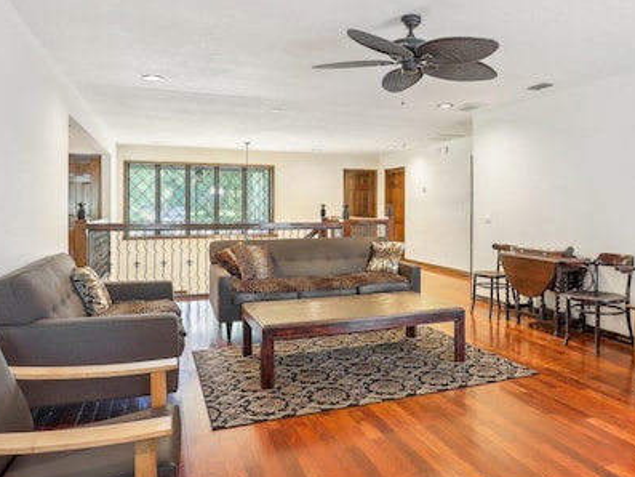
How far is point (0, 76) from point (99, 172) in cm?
485

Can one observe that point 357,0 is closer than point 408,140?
Yes

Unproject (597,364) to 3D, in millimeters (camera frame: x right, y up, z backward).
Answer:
(2153, -959, -3691)

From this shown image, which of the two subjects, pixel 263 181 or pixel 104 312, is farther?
pixel 263 181

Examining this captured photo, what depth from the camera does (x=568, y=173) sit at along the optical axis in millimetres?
4708

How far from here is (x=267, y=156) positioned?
1051cm

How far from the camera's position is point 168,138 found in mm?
8663

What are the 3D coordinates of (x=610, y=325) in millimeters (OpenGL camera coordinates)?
(2712, -802, -4408)

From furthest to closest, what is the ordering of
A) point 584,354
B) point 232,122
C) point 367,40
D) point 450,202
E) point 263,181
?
point 263,181, point 450,202, point 232,122, point 584,354, point 367,40

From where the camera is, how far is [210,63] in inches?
160

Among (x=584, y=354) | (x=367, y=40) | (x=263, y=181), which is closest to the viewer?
(x=367, y=40)

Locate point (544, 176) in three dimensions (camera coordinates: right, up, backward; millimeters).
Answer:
(2418, 655, -5002)

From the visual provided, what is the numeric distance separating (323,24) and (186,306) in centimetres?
400

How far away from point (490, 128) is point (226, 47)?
351 centimetres

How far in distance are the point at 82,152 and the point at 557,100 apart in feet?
17.8

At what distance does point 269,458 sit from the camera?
8.21ft

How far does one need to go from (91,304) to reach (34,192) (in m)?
0.84

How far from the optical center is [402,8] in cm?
277

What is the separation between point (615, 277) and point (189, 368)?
12.2ft

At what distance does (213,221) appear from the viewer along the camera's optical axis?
33.7 ft

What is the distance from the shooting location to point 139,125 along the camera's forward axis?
287 inches

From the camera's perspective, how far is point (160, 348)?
9.26 ft

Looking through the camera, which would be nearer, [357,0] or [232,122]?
[357,0]
